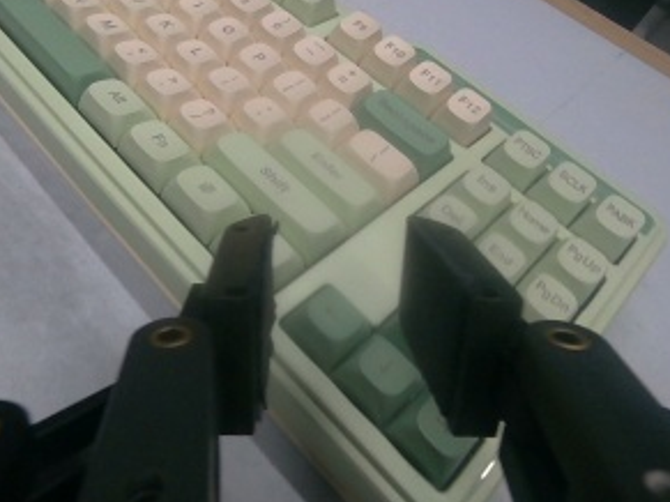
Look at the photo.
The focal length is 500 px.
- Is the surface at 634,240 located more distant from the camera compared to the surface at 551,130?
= No
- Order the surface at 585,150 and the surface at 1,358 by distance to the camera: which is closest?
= surface at 1,358
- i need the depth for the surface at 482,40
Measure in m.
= 0.310
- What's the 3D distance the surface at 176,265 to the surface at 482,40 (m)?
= 0.255
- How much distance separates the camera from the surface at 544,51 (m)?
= 0.324
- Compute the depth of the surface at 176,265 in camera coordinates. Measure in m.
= 0.139
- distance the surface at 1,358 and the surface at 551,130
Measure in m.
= 0.267
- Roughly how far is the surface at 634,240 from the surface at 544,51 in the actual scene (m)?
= 0.188
